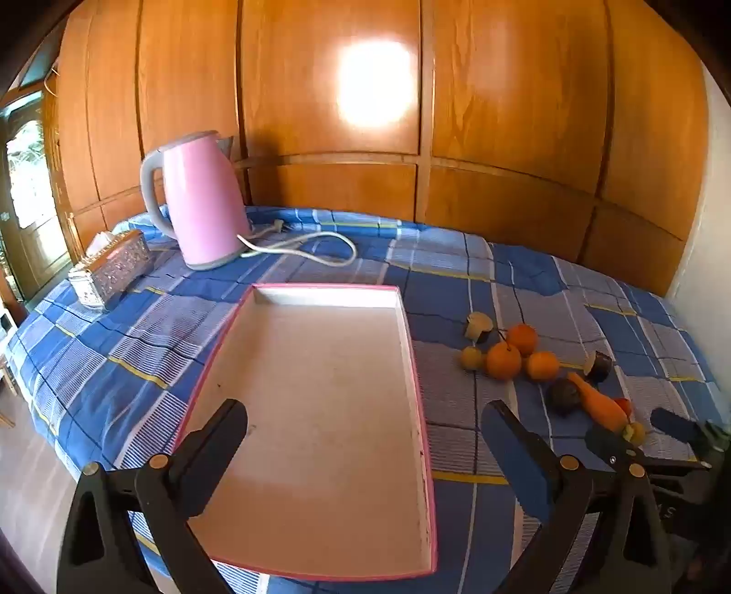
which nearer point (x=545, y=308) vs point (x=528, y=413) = point (x=528, y=413)
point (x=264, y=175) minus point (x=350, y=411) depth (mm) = 297
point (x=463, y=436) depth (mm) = 217
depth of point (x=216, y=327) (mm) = 321
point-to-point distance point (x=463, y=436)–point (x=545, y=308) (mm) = 267
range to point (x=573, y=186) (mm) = 400
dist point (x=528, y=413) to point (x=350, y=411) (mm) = 175
